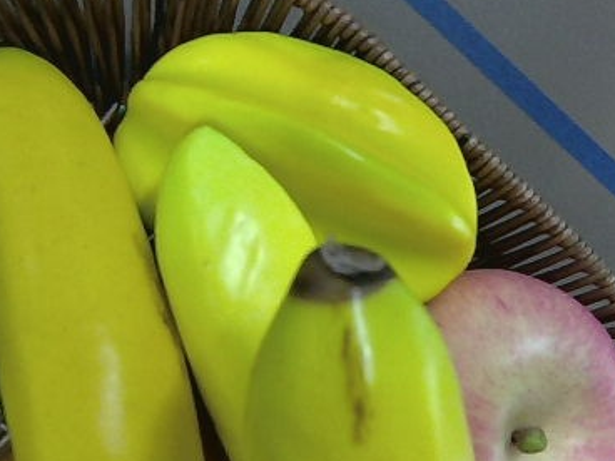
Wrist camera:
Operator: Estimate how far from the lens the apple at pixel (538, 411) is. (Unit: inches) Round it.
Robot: About 8 inches
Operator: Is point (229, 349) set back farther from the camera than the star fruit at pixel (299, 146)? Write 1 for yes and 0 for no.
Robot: 0
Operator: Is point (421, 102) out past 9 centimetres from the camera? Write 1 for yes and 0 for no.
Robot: 1
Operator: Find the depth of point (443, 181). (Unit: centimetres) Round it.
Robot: About 21 centimetres
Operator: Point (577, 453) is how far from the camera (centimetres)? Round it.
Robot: About 21 centimetres
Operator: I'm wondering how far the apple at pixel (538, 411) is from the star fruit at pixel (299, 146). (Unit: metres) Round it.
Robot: About 0.09 metres
